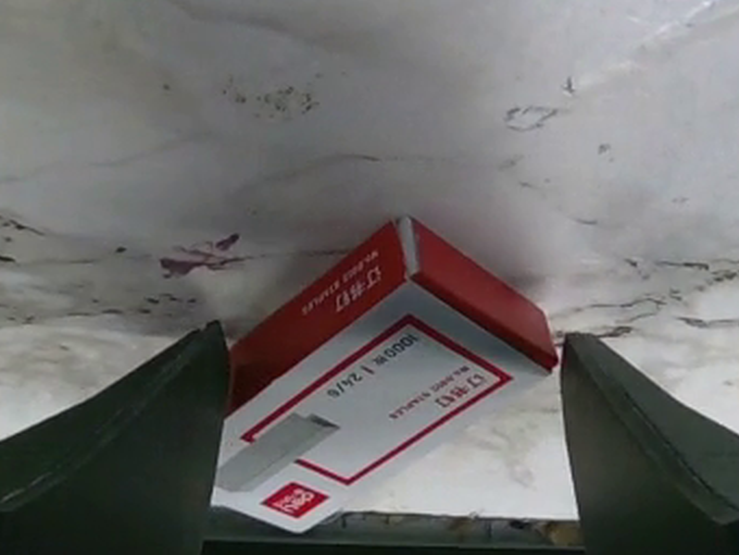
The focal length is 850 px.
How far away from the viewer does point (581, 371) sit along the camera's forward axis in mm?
129

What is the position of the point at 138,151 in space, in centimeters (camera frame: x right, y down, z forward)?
(-3.4, -1.9, 12.9)

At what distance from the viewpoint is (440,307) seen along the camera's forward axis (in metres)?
0.135

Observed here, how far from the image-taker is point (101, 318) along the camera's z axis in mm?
153

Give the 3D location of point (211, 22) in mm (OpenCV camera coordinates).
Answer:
(-21, -34, 115)

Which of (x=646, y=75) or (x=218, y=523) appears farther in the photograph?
(x=218, y=523)

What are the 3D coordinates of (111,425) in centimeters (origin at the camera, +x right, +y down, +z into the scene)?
(-3.0, 1.7, 10.3)

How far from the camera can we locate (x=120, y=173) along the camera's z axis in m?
0.131

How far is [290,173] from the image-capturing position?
133 mm

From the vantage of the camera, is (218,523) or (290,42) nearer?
(290,42)

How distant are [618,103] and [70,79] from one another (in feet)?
0.263

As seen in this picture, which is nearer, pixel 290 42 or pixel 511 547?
pixel 290 42

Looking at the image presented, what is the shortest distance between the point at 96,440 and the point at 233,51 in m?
0.054

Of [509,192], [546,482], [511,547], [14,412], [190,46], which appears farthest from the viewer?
[511,547]

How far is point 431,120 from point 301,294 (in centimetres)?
4.1

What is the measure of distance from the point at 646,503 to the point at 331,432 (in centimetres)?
7.5

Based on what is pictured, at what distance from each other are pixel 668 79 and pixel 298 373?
0.076 metres

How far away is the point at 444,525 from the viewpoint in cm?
22.1

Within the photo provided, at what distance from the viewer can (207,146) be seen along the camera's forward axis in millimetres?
129

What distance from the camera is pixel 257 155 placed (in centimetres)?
13.1

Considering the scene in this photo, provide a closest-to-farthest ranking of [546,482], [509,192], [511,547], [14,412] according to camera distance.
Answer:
[509,192]
[14,412]
[546,482]
[511,547]

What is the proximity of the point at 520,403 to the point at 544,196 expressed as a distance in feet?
0.187

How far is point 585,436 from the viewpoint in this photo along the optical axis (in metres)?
0.128
